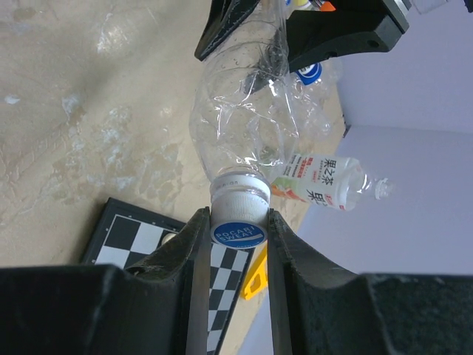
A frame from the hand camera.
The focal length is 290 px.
<question>Which would a lidar pulse from the camera bounce back from later: the cap at (x=240, y=211) or the bottle at (x=324, y=180)?</question>
<answer>the bottle</answer>
<question>From the camera's view, is the claim 'the cap at (x=240, y=211) is not left of the bottle at (x=324, y=180)' mistaken?</question>
<answer>yes</answer>
<question>If a tracker's offset is estimated x minus true x (rightward positive), and it put the estimate on the cap at (x=240, y=211) when the truth was the bottle at (x=324, y=180), is the offset positive or negative?</question>
<answer>negative</answer>
<question>If this were one lens of a stereo pair, which would show the smaller disparity between left and right images: the bottle at (x=324, y=180) or the cap at (x=240, y=211)?</question>
<answer>the bottle</answer>
